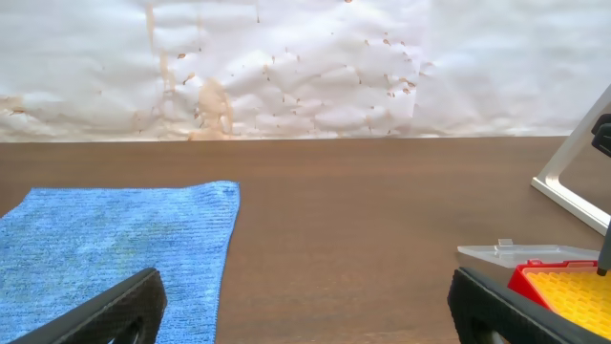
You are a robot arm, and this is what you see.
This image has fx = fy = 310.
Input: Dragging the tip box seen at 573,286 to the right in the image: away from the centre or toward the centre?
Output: away from the centre
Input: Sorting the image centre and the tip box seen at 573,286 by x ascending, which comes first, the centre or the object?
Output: the centre
